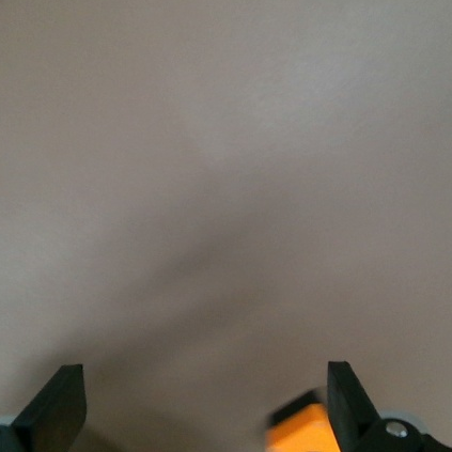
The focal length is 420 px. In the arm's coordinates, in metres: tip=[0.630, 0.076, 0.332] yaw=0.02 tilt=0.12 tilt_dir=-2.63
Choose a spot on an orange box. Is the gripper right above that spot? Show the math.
Orange box: pixel (300, 441)
Going straight down, the gripper lands at: (250, 221)
Gap right in the picture ~ 0.059 m
Gap up in the picture ~ -0.255 m
Picture right, in the arm's axes = (cos(yaw), sin(yaw)) = (cos(0.02), sin(0.02)) = (1.000, 0.020)
Picture up, in the arm's axes = (-sin(yaw), cos(yaw)) = (-0.020, 1.000)
Move = gap right * picture right + gap up * picture up = 0.059 * (1.000, 0.020) + (-0.255) * (-0.020, 1.000) = (0.064, -0.254) m
Goal = tip + move = (0.630, 0.076) + (0.064, -0.254) = (0.694, -0.178) m
Length of the move = sqrt(0.064**2 + (-0.254)**2) = 0.262 m
Lined up (within 0.02 m)? 0.262 >= 0.02, so no
